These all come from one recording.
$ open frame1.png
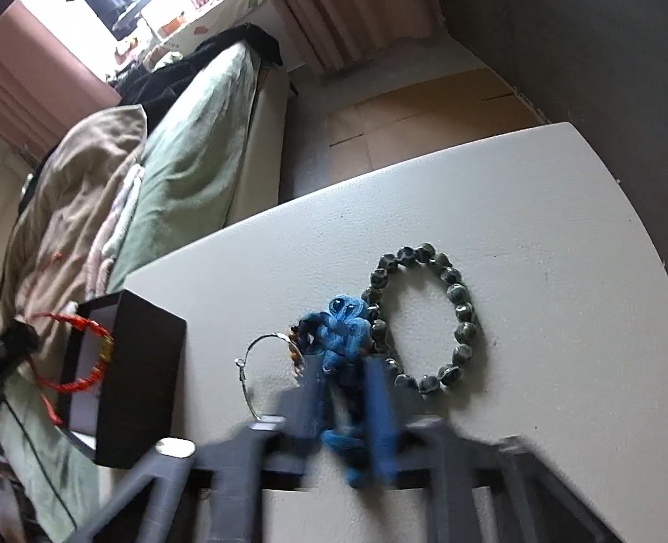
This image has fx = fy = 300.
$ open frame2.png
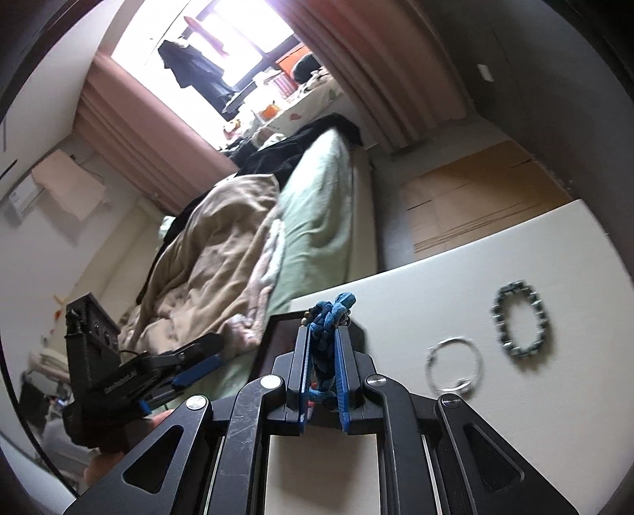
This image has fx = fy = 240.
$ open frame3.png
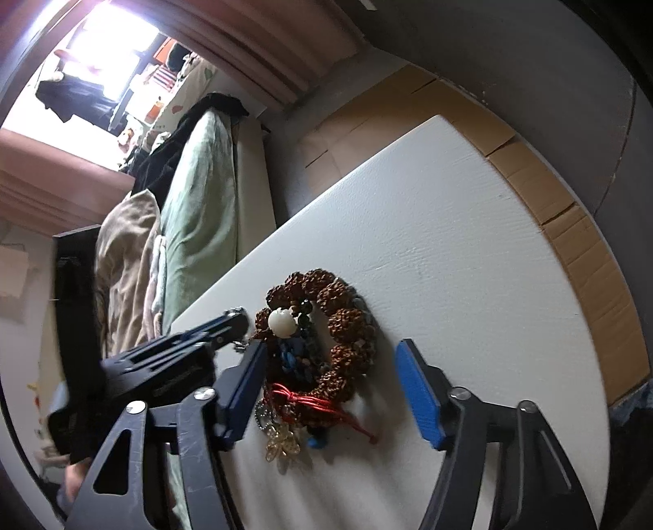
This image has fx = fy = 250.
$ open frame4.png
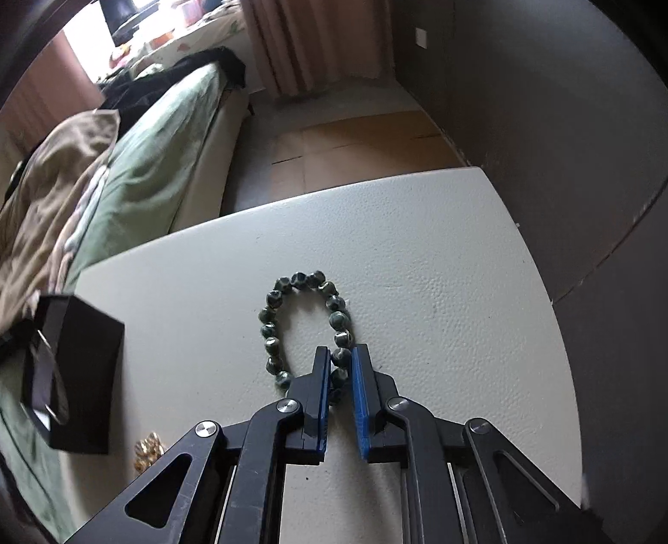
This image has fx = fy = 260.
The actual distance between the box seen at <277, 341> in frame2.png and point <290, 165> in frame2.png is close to 81 centimetres.
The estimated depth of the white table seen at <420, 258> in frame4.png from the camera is 14 centimetres.
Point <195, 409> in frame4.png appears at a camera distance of 12 centimetres.
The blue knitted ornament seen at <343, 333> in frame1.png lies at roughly 13 centimetres from the camera.
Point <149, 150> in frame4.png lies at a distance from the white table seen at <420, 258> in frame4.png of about 56 centimetres.
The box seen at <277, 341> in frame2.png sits 29 centimetres from the camera.
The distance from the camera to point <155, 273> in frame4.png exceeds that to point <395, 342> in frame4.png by 6 centimetres.
